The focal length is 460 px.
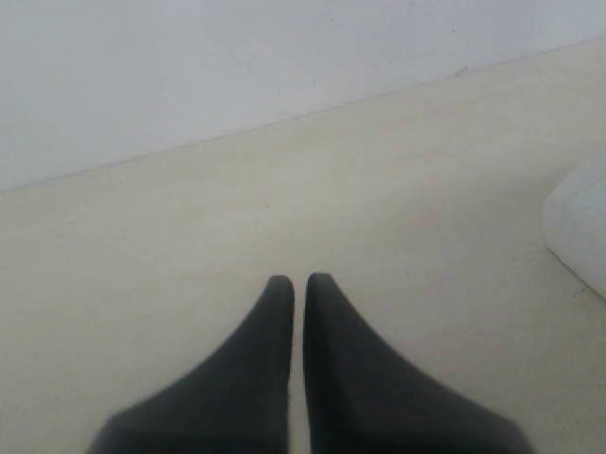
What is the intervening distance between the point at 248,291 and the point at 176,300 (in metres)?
0.066

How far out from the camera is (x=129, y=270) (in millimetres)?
466

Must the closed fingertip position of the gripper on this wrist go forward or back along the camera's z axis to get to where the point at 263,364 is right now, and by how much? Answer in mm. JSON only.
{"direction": "back", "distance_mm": 47}

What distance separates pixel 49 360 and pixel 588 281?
418 millimetres

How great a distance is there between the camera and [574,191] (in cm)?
33.1

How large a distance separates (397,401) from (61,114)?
675 millimetres

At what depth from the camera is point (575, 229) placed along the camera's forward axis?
12.81 inches

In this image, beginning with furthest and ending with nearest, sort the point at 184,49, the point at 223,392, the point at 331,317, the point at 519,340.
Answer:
1. the point at 184,49
2. the point at 519,340
3. the point at 331,317
4. the point at 223,392

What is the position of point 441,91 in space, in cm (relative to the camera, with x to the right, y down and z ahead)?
(20.9, -17.0, 69.4)

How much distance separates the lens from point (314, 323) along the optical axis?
95 millimetres

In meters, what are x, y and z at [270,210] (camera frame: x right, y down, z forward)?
(-0.033, 0.005, 0.506)

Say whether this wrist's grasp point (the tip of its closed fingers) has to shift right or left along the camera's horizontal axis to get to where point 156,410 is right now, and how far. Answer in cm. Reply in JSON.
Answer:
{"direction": "left", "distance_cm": 1.9}

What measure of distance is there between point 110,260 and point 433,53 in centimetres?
53.5

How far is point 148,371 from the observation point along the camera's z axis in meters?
0.356

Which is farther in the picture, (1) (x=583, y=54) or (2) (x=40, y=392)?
(1) (x=583, y=54)

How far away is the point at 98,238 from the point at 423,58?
519 millimetres

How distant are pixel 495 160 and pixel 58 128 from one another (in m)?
0.559

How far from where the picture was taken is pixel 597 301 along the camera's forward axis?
32.8cm

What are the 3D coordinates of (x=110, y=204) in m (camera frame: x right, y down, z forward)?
(-0.241, -0.001, 0.592)

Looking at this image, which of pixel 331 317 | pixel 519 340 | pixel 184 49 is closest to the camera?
pixel 331 317

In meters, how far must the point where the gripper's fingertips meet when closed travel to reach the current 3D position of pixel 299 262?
0.305

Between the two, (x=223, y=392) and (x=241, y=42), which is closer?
(x=223, y=392)

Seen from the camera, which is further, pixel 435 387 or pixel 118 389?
pixel 118 389

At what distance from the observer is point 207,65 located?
2.084ft

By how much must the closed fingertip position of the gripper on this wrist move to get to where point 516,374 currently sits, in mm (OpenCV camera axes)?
(133, 73, 175)

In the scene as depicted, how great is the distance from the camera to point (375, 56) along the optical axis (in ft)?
2.245

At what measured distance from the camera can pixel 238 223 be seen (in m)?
0.497
